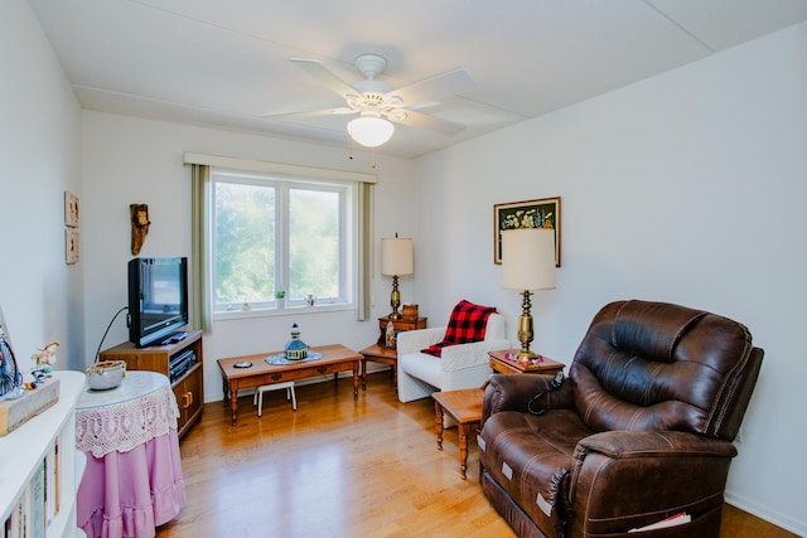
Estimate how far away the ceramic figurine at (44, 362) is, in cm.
135.7
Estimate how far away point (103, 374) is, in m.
1.960
